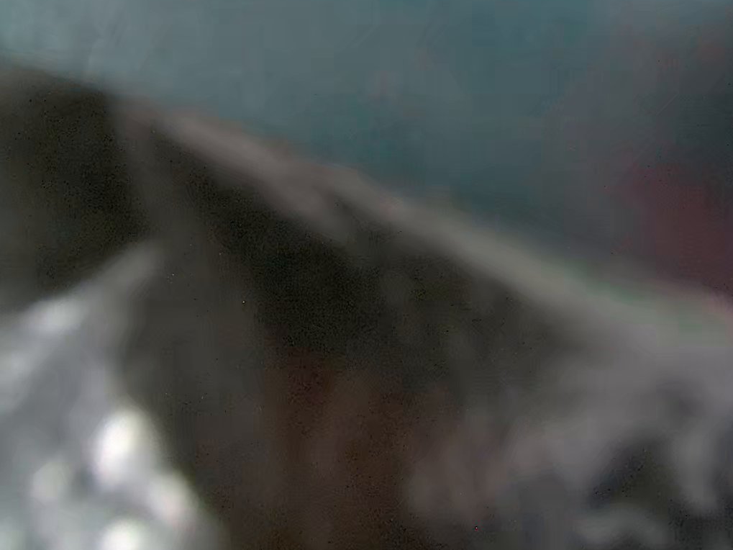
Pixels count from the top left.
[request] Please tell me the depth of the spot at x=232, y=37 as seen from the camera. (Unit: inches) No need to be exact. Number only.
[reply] 5
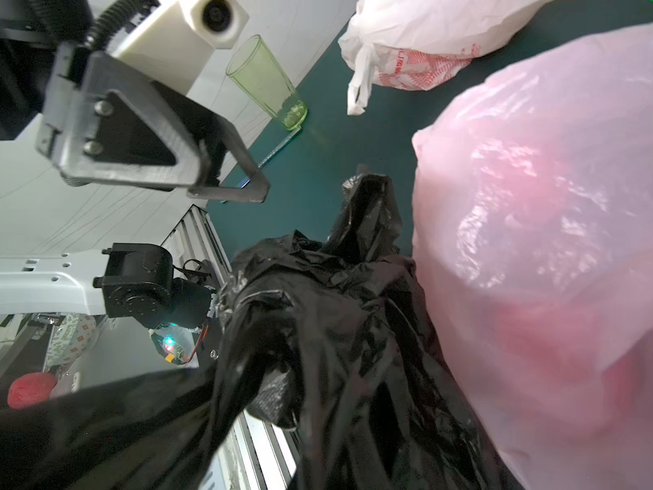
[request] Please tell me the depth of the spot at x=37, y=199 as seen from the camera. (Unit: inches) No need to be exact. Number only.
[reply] 20
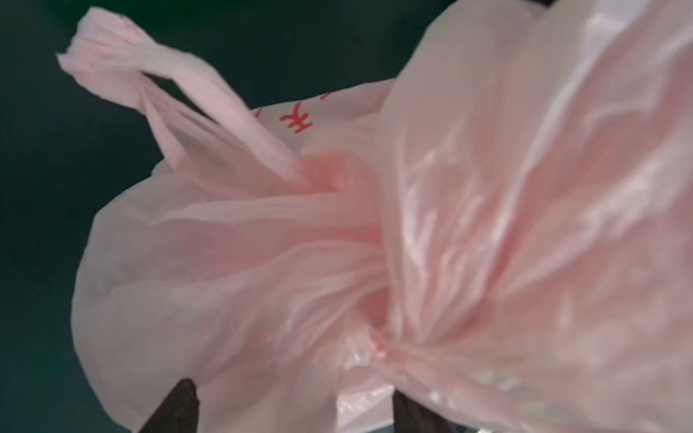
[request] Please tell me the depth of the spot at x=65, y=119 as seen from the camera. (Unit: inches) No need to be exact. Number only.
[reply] 9
